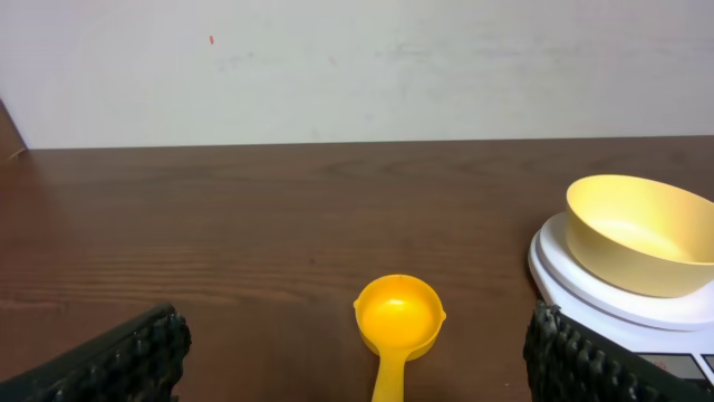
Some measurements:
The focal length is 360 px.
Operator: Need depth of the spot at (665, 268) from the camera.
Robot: approx. 0.246 m
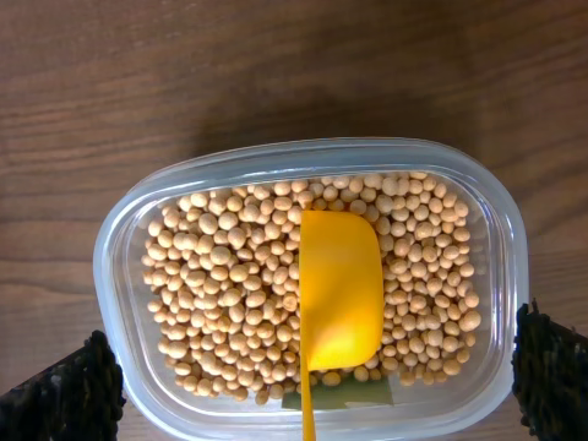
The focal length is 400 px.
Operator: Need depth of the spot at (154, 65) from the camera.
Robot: approx. 0.204 m
